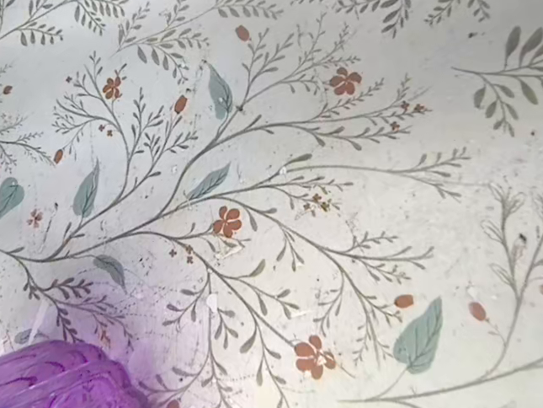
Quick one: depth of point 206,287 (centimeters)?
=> 29.7
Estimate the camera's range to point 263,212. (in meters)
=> 0.291
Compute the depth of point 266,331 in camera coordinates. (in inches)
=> 11.2
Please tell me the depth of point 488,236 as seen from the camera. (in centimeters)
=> 25.8
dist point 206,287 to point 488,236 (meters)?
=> 0.138
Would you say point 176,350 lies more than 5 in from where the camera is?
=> Yep.
